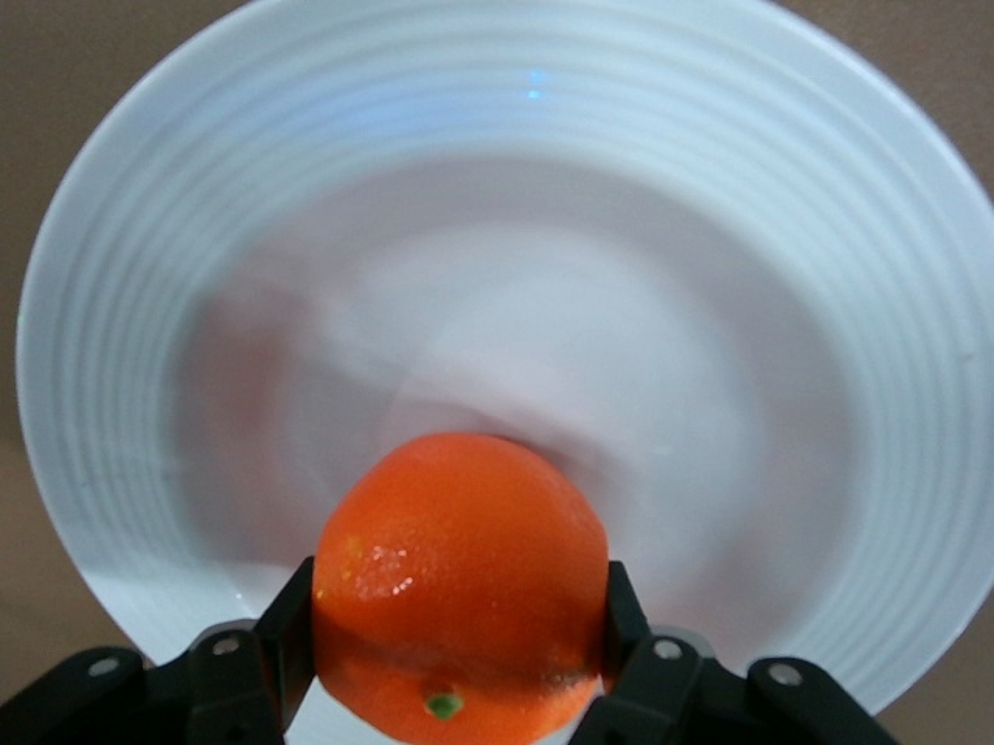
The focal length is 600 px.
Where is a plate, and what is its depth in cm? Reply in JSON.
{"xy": [660, 244], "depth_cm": 13.2}
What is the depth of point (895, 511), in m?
0.135
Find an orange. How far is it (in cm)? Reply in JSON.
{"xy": [460, 559], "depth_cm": 12.1}
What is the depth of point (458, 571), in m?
0.120
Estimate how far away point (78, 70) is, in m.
0.128
